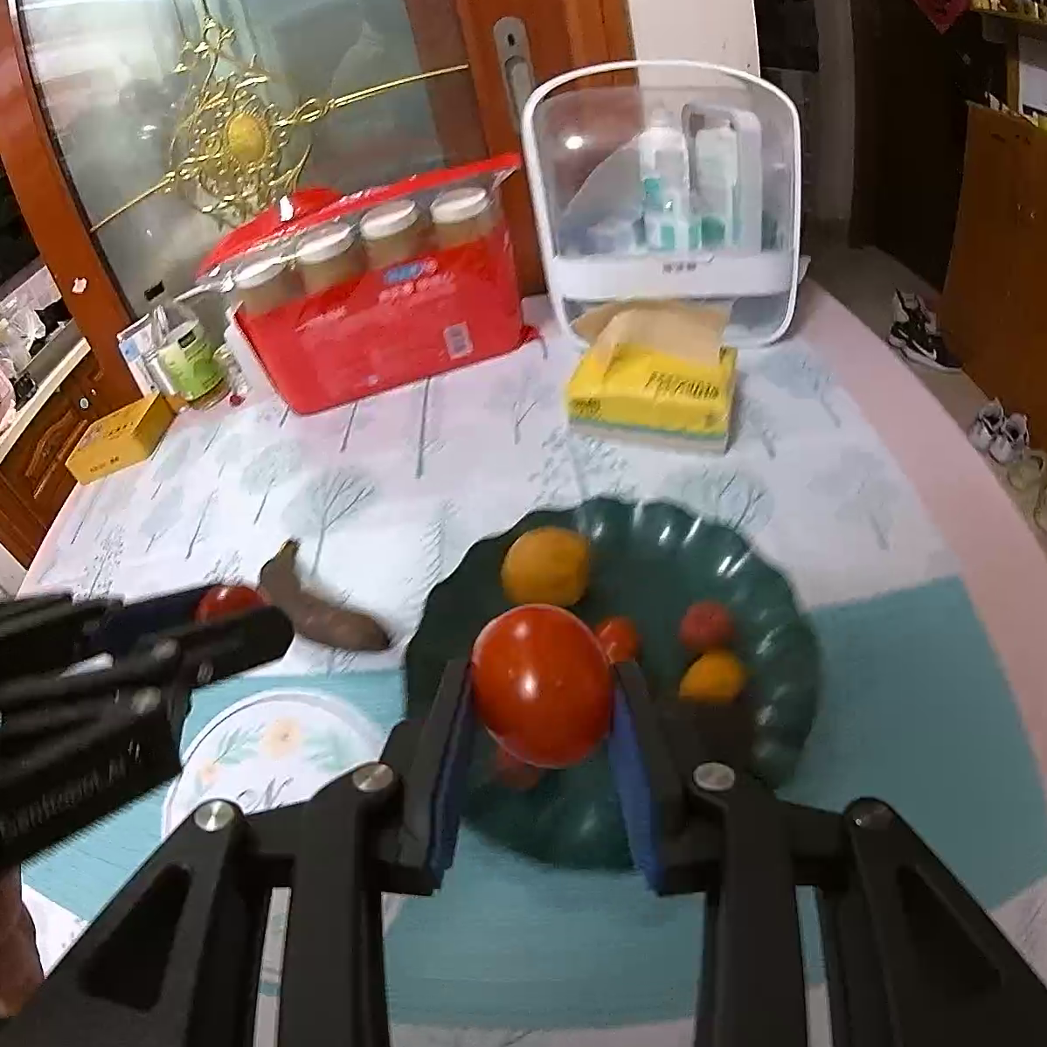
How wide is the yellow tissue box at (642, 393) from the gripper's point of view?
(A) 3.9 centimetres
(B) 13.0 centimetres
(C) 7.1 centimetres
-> C
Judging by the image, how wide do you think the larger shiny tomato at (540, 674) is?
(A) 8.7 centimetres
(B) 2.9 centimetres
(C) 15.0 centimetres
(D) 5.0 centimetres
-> B
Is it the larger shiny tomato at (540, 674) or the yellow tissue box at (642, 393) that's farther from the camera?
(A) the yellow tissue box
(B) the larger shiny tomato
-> A
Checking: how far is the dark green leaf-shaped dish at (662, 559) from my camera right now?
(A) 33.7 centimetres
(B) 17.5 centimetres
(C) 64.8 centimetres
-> A
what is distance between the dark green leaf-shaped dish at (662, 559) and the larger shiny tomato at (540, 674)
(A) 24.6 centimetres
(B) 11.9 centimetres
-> A
